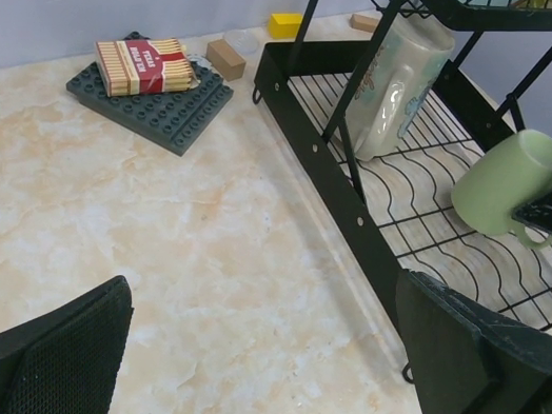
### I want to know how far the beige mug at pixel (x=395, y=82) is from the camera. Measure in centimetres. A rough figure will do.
46 centimetres

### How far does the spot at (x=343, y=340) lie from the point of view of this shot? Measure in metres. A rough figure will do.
0.42 metres

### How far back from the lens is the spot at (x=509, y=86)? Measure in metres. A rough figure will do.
0.79 metres

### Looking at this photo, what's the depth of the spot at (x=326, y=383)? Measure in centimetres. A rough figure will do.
39 centimetres

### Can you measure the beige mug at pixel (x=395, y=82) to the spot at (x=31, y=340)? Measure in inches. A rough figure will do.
17 inches

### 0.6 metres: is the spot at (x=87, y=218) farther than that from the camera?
No

